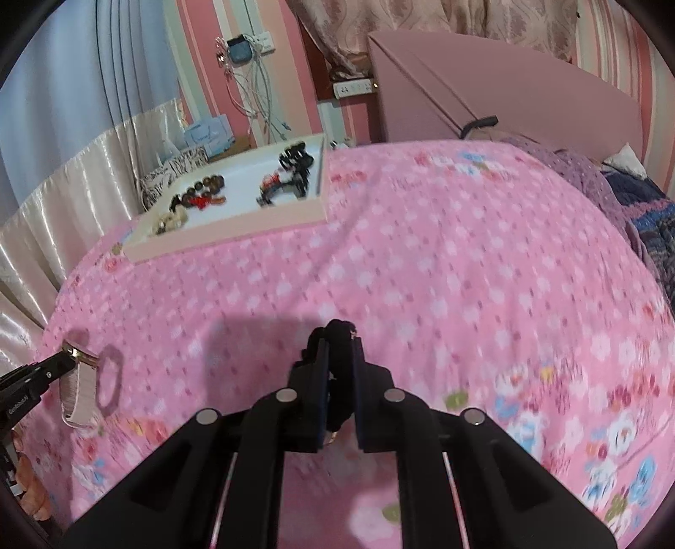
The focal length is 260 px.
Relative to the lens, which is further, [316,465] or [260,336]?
[260,336]

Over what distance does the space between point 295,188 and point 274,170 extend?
0.386ft

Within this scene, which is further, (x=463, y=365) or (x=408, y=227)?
(x=408, y=227)

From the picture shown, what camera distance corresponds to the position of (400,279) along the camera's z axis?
0.212 meters

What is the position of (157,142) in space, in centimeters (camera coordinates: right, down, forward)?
(-71.5, -52.6, 75.6)

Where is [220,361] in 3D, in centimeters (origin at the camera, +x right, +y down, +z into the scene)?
(-9.5, 7.1, 18.8)

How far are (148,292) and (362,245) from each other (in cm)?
27.3

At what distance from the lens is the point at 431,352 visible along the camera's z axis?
0.536 ft

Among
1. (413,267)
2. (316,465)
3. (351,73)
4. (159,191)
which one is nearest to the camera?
(316,465)

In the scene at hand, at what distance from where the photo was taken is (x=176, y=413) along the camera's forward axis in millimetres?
159

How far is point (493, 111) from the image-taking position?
29.86 inches

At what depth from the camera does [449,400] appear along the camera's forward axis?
13.8 centimetres

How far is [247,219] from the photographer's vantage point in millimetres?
283

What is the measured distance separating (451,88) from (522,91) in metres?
0.366

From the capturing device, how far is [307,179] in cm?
37.4

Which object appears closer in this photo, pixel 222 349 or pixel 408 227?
pixel 222 349

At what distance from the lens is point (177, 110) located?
2.611ft

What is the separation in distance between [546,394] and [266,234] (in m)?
0.315

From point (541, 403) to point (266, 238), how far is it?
306 millimetres

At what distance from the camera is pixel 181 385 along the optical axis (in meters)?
0.177

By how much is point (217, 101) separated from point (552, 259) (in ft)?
3.877

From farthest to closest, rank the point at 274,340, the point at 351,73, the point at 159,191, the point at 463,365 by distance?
the point at 351,73 → the point at 159,191 → the point at 274,340 → the point at 463,365

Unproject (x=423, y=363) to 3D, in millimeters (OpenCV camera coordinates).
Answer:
(57, 59, 160)
